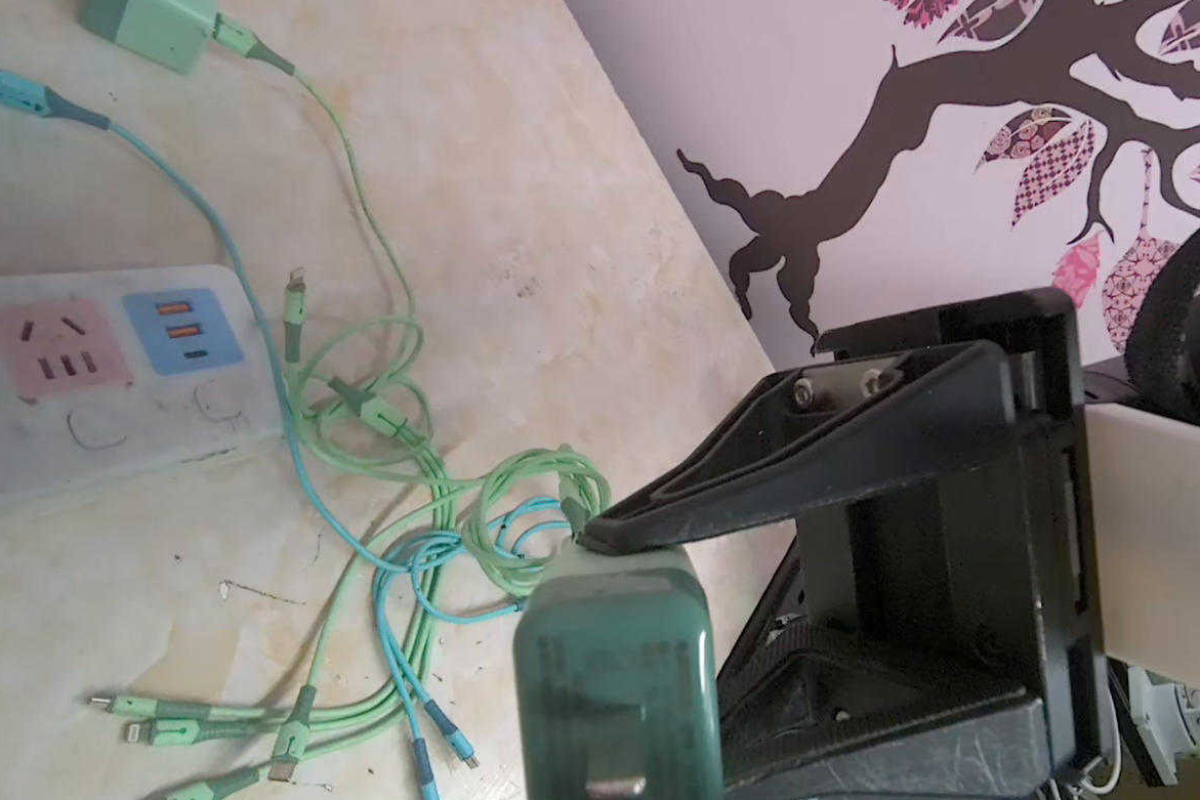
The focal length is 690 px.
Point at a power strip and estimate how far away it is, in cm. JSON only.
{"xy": [12, 441], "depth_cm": 23.6}
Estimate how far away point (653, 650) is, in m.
0.091
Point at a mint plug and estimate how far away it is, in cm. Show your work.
Location: (617, 739)
Opposite edges: (522, 735), (717, 717)
Apparent size = sqrt((717 - 522)**2 + (735 - 717)**2) = 196 px
True size ~ 2.6 cm
Distance = focal length * true size / apparent size = 690 * 2.6 / 196 = 9.2 cm
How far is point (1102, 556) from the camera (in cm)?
14.6
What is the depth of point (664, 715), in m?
0.091
